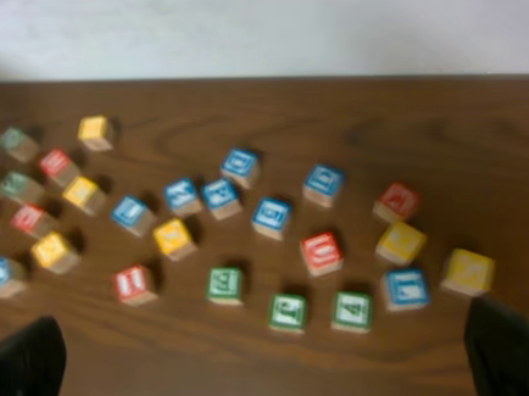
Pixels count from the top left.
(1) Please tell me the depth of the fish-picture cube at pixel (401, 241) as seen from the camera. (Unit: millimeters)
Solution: 375 millimeters
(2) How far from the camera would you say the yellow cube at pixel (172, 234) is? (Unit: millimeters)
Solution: 414 millimeters
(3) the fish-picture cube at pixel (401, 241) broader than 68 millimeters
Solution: Nope
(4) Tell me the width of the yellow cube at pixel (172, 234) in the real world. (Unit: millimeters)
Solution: 32 millimeters
